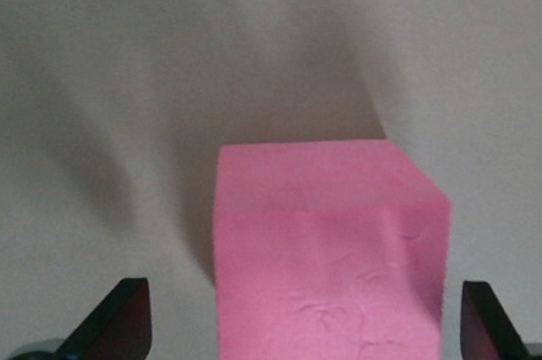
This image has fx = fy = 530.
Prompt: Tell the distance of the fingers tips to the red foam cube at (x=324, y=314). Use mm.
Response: 39

